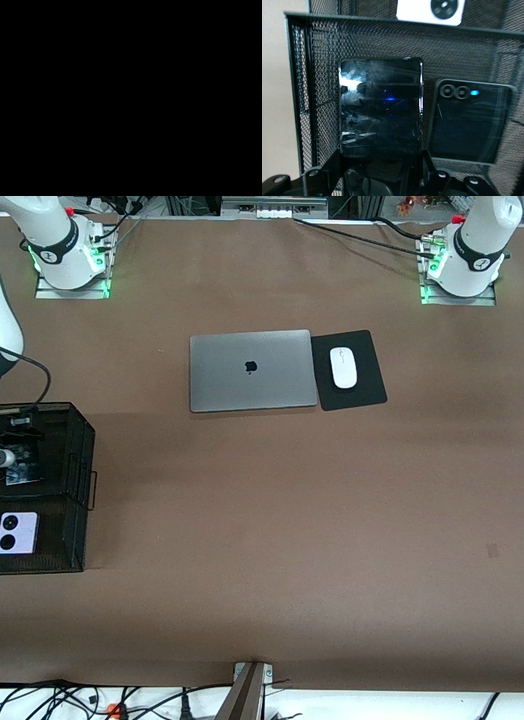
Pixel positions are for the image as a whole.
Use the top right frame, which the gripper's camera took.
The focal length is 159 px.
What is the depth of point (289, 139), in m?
0.327
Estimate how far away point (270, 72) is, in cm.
29.4
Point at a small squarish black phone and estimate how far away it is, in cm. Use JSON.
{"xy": [468, 120], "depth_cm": 14.9}
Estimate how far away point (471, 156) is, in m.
0.157
